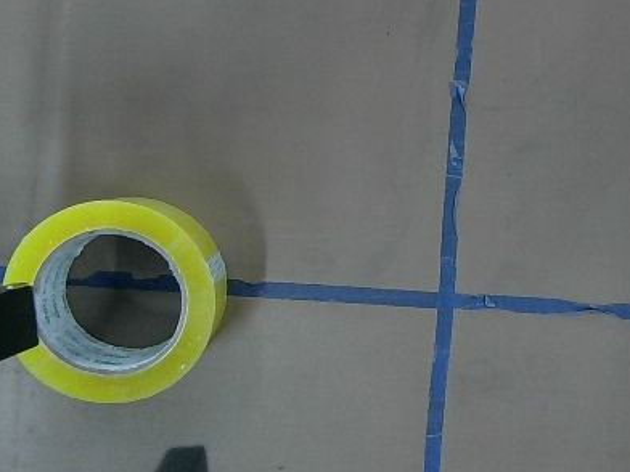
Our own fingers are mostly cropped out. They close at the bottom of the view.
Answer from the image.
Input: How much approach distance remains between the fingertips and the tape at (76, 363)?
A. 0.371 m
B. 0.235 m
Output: B.
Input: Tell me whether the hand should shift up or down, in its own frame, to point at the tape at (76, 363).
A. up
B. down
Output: B.
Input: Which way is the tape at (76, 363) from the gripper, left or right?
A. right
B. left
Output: B.
